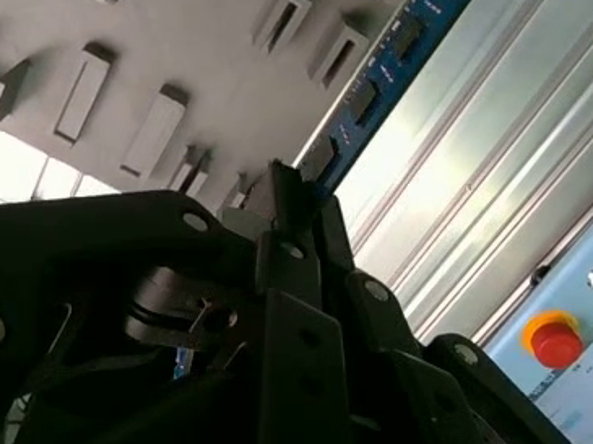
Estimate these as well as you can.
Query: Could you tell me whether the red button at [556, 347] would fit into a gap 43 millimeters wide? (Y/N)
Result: Y
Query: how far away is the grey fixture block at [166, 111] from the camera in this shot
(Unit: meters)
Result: 0.369 meters, roughly.
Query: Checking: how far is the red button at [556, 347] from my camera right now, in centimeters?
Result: I'd estimate 40.4 centimeters.
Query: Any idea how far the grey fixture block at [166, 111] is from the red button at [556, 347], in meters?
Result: Approximately 0.281 meters.
